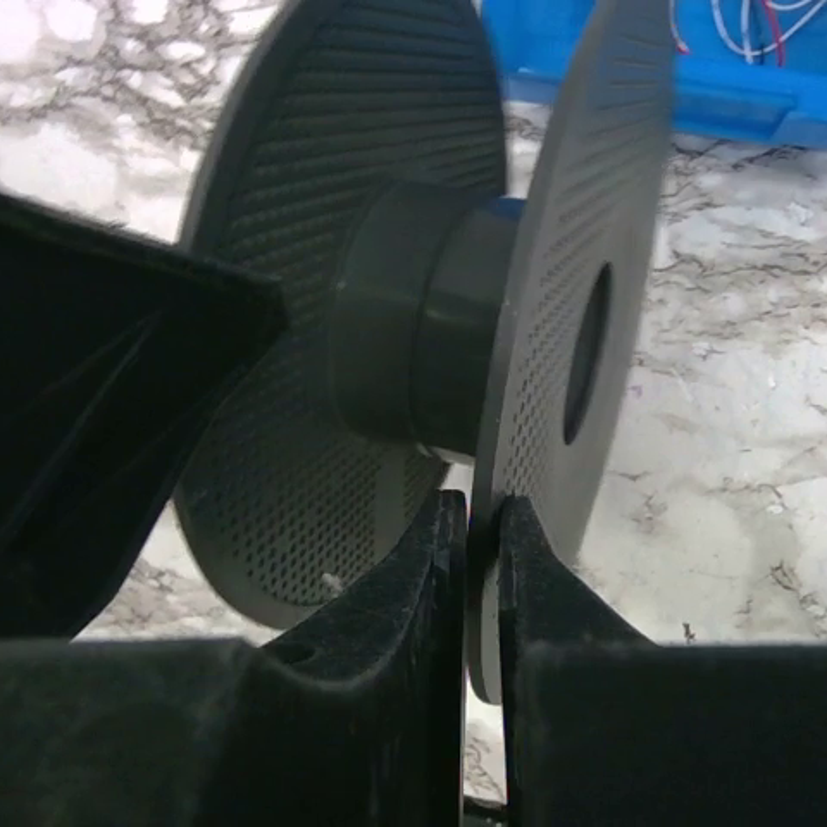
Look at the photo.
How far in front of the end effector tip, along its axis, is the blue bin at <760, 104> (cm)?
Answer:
roughly 17.1 cm
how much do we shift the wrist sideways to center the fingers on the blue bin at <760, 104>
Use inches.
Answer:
3.6 in right
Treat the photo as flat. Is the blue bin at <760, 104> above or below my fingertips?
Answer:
above
